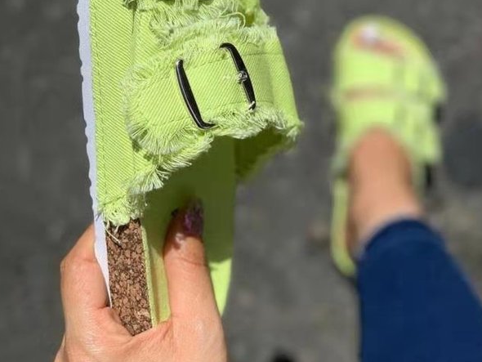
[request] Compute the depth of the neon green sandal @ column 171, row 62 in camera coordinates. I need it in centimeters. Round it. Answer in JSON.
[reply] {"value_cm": 48}
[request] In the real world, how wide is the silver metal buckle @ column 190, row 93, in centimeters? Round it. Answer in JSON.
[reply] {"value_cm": 3}
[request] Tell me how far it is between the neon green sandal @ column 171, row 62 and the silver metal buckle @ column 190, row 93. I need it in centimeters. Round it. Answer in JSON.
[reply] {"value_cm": 2}
